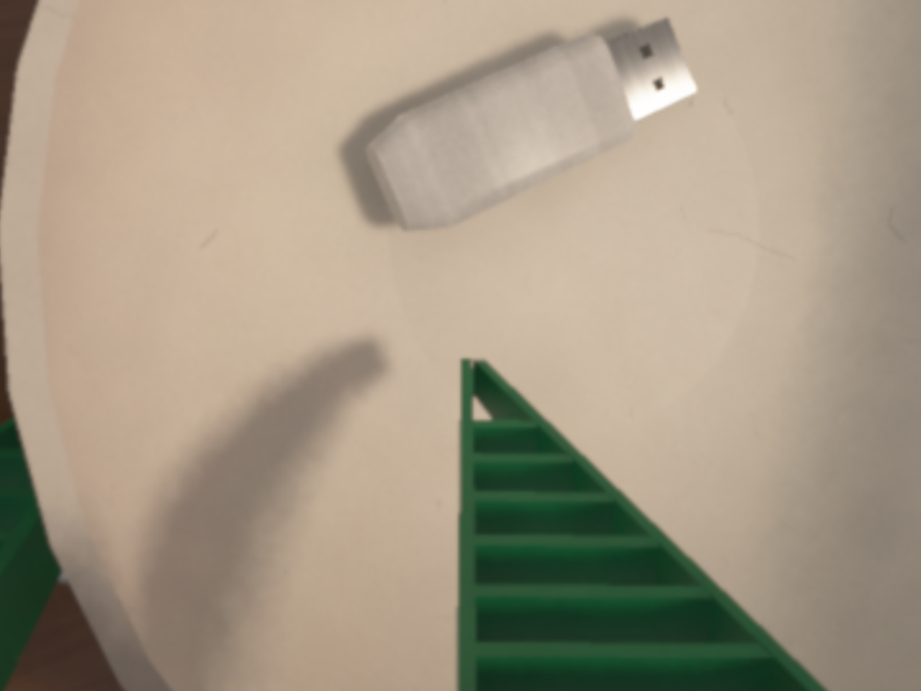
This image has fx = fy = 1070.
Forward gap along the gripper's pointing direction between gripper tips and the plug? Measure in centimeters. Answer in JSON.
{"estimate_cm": 2}
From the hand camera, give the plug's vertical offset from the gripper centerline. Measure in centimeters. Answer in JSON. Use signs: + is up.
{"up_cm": 3}
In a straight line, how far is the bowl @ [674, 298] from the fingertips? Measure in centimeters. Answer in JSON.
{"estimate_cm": 6}
